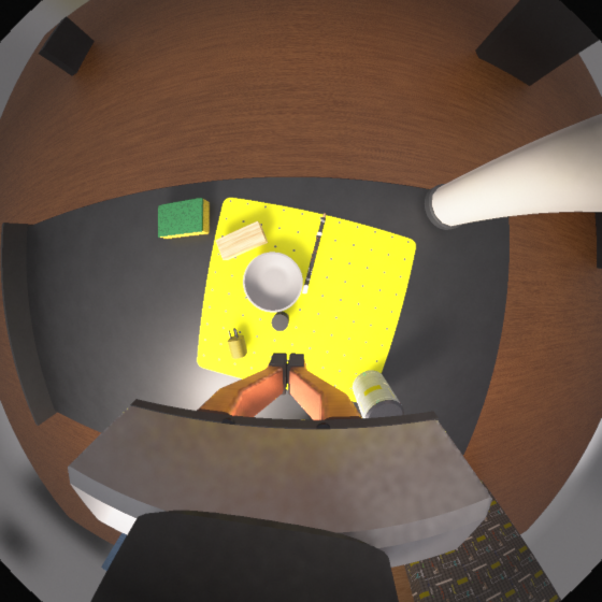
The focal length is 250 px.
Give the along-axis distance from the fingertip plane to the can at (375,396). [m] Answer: 0.188 meters
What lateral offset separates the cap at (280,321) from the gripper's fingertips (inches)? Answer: 1.3 inches to the left
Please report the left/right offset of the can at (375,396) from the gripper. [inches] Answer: 4.8 inches to the right
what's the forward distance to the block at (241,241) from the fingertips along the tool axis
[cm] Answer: 26.5 centimeters
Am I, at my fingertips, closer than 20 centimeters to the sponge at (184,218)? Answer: no
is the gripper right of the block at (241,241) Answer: yes
